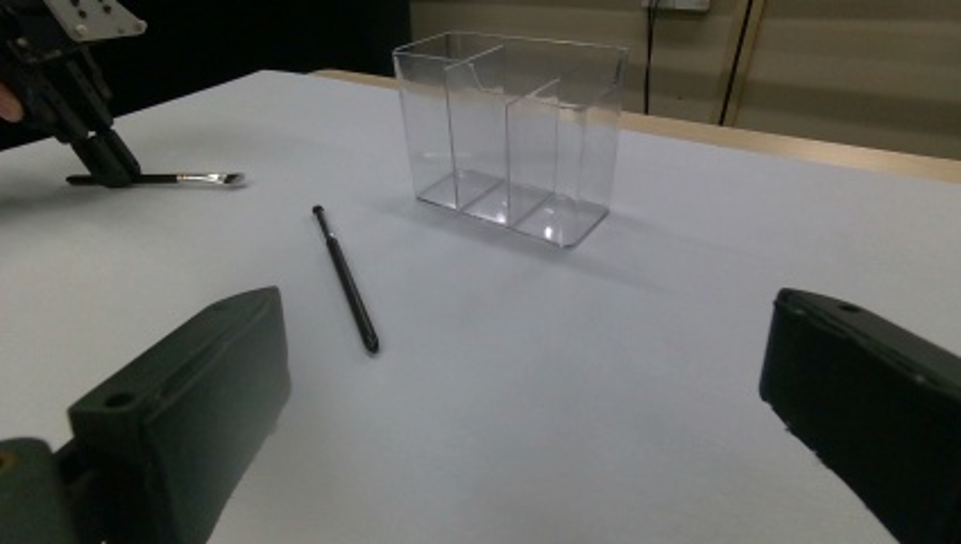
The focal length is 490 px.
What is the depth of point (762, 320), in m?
0.23
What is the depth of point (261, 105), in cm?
54.6
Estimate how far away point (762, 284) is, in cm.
25.7
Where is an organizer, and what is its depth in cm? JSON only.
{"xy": [508, 98], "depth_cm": 25.9}
